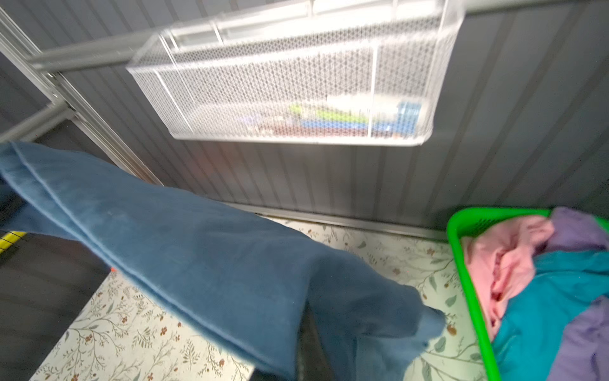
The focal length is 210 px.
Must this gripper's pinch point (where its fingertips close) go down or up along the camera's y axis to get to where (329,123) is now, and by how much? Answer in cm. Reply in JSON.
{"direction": "up", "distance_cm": 12.5}

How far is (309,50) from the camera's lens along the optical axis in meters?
0.206

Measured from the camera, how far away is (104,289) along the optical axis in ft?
2.021

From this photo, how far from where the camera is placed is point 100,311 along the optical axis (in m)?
0.575

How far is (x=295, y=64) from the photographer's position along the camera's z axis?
22.5cm

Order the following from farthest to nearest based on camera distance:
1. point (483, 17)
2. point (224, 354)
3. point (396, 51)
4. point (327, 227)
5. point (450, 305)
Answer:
point (327, 227) → point (224, 354) → point (450, 305) → point (483, 17) → point (396, 51)

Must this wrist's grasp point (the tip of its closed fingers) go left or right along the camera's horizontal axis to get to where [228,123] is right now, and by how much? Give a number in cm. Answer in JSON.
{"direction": "left", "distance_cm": 9.7}

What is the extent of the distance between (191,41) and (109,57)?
0.224m

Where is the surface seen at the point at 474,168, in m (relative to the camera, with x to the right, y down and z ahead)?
(0.329, -0.030, 0.388)

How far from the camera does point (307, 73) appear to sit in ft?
0.759

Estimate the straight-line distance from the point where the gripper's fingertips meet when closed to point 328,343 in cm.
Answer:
2.5

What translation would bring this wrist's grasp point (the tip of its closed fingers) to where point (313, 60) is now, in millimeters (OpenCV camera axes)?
(21, -169, 121)

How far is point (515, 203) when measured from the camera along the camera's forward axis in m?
0.419

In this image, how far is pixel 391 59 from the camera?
7.57 inches

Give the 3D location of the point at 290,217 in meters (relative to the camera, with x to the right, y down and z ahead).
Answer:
(-0.012, 0.089, 0.645)

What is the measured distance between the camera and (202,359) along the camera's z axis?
45.7 cm

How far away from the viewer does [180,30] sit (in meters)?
0.340

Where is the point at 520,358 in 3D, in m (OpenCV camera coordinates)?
(0.336, 0.240, 0.317)

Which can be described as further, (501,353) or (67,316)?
(67,316)

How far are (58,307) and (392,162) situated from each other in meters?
0.923

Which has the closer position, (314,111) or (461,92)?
(314,111)

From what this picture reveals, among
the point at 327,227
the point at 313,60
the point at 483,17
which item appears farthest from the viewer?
the point at 327,227

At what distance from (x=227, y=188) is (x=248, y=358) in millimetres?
662

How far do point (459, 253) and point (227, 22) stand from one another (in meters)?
0.529

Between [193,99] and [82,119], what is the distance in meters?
0.520

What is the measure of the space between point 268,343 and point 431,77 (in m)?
0.234
